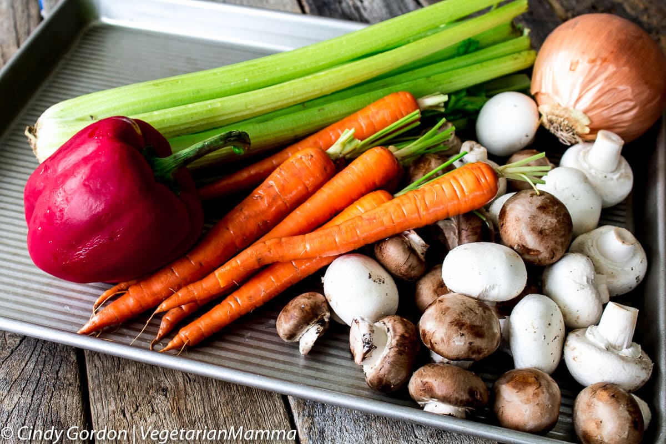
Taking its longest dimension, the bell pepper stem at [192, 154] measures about 0.057 m.
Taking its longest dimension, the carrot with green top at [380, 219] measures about 0.190 m.
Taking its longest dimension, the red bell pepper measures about 0.131 m.
